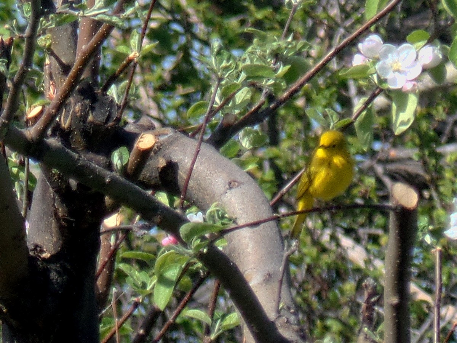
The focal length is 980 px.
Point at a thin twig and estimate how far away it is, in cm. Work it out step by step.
Location: (301, 212)
Endpoints: (210, 241), (395, 206)
Apparent size = sqrt((395 - 210)**2 + (241 - 206)**2) = 188 px
Actual size ~ 18.4 cm
Depth = focal length * actual size / apparent size = 980 * 18.4 / 188 = 95.9 cm
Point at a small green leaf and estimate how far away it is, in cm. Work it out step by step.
Location: (365, 125)
Endpoints: (363, 97), (365, 151)
Apparent size = sqrt((365 - 363)**2 + (151 - 97)**2) = 54 px
Actual size ~ 6.1 cm
Depth = focal length * actual size / apparent size = 980 * 6.1 / 54 = 110.7 cm
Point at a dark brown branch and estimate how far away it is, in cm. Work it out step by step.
Location: (96, 178)
Endpoints: (9, 132), (182, 224)
Apparent size = sqrt((182 - 9)**2 + (224 - 132)**2) = 196 px
Actual size ~ 18.4 cm
Depth = focal length * actual size / apparent size = 980 * 18.4 / 196 = 92.0 cm
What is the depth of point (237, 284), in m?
0.918
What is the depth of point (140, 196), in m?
0.922
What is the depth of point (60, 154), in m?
0.921
